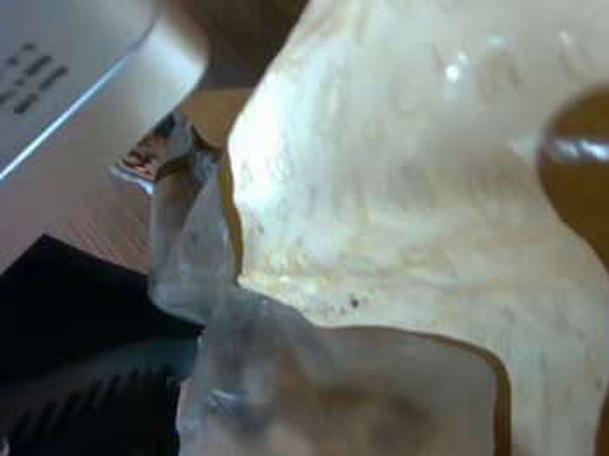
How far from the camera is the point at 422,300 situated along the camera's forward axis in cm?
10.9

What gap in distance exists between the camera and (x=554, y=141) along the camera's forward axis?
9.4 centimetres

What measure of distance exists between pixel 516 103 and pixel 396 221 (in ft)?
0.102

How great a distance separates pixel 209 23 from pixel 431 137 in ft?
0.294

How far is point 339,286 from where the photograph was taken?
0.117 metres

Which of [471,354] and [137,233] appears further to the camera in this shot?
[137,233]

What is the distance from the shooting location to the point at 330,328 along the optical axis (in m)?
0.122

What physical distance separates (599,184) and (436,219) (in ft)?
0.098

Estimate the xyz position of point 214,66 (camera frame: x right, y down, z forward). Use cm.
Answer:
(-2.5, -4.6, 16.4)

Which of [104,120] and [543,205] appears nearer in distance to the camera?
[104,120]

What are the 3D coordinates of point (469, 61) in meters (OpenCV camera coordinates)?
(0.030, -0.030, 0.098)

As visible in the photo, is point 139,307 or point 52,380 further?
point 139,307

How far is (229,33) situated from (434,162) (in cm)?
8.4

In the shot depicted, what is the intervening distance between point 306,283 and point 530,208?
0.048 meters

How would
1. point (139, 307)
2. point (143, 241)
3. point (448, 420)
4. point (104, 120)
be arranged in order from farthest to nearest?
point (143, 241) > point (139, 307) > point (448, 420) > point (104, 120)

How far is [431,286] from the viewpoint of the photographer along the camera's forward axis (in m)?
0.107

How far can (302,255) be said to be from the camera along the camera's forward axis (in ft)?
0.386

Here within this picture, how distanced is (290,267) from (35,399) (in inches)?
1.92

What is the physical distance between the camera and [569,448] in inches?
3.78

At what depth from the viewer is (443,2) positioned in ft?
0.323

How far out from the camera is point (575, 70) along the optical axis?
0.092 metres

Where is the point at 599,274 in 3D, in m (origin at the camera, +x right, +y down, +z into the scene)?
(0.052, 0.008, 0.093)

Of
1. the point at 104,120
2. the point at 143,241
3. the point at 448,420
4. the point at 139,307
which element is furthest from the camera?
the point at 143,241
